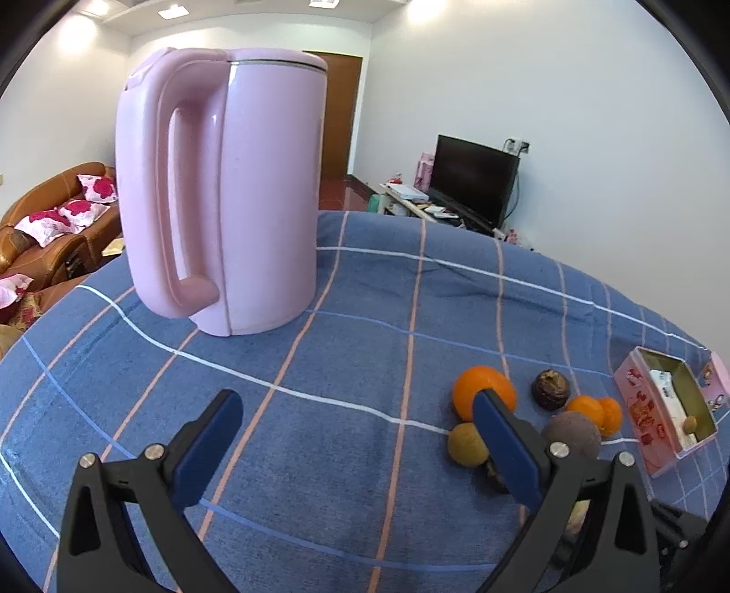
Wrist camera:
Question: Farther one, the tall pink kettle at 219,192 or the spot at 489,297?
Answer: The spot at 489,297.

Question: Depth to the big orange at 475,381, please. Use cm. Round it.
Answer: 16 cm.

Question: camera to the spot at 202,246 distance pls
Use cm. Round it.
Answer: 16 cm.

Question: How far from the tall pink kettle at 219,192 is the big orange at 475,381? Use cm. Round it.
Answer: 20 cm.

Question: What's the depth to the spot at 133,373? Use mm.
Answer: 159 mm.

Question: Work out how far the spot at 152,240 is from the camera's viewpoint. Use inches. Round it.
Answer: 4 in.

